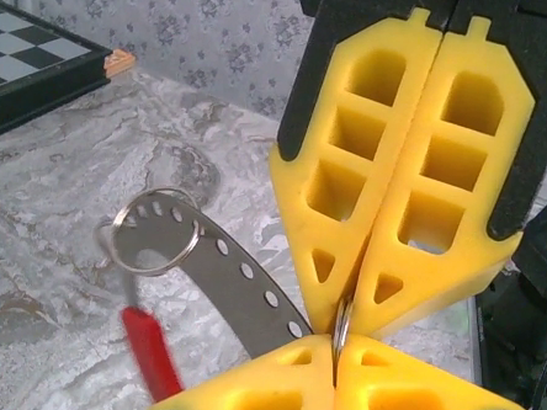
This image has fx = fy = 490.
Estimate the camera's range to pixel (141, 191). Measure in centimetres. The depth is 49.0 cm.
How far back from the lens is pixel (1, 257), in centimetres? Depth: 39.3 cm.
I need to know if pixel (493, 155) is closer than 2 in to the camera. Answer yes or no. No
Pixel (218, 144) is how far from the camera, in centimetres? The depth is 58.7 cm.
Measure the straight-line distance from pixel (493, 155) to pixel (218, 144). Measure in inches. The distance is about 20.4 in.
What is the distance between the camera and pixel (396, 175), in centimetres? Around 9.0 cm.
